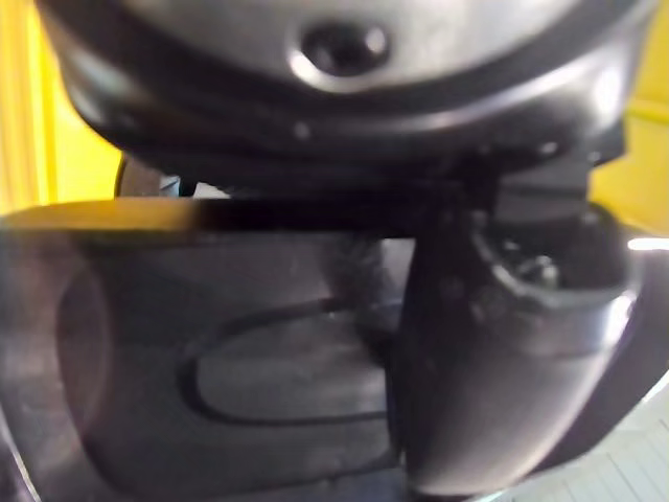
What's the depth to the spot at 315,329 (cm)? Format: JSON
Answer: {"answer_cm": 8.1}
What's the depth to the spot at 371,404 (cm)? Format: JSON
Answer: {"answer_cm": 9.2}
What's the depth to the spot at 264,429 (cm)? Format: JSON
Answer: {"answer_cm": 9.6}
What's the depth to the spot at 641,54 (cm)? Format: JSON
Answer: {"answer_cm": 4.6}
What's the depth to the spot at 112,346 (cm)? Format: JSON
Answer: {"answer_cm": 8.5}
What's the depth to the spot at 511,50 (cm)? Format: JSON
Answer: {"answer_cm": 4.5}
